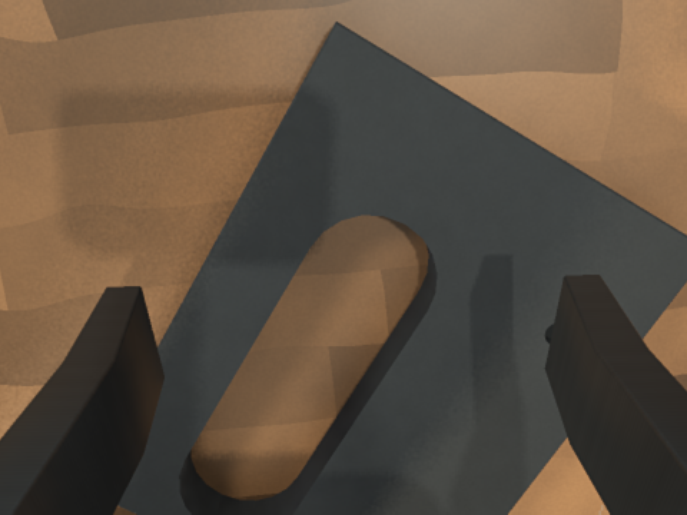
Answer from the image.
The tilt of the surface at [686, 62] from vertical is 90 degrees.
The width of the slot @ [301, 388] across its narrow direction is 31 mm.
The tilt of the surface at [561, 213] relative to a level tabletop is 0 degrees.
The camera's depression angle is 72 degrees.
